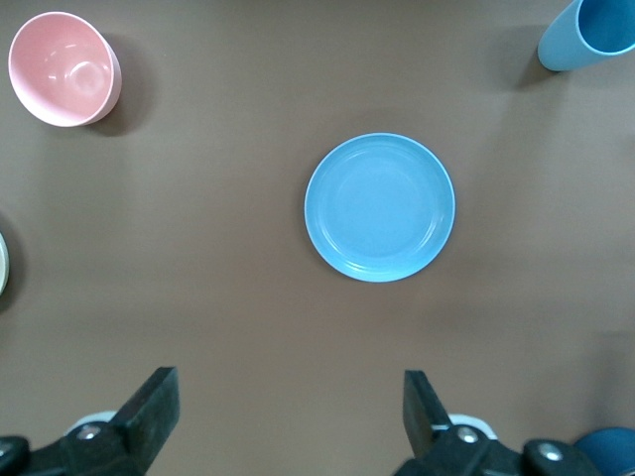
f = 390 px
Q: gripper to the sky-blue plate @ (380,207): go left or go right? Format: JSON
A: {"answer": "right"}
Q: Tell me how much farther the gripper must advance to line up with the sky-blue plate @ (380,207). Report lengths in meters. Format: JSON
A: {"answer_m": 0.375}
